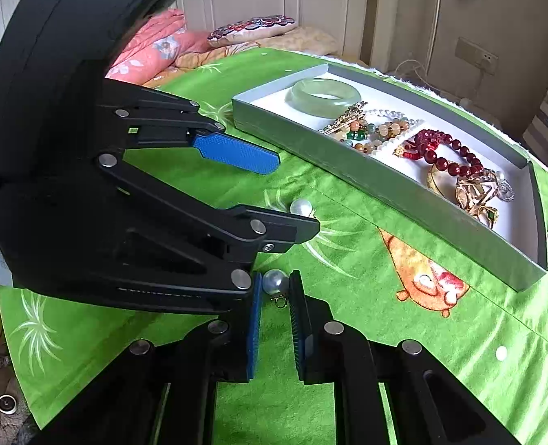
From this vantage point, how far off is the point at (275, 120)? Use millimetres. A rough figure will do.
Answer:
184
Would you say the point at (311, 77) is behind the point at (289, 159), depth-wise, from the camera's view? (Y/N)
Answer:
Y
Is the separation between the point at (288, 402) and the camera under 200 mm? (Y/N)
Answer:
Y
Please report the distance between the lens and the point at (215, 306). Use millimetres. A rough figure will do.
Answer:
78
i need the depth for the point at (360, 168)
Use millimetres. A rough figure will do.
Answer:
160
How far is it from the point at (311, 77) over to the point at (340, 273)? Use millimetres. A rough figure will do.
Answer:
248
